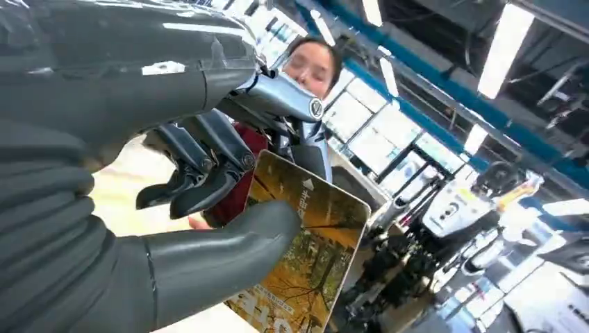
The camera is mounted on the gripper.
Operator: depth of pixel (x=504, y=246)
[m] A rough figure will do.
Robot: 1.26
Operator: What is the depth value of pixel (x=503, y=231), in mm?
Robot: 1254
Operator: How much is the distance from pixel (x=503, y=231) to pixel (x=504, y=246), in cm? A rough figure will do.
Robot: 7
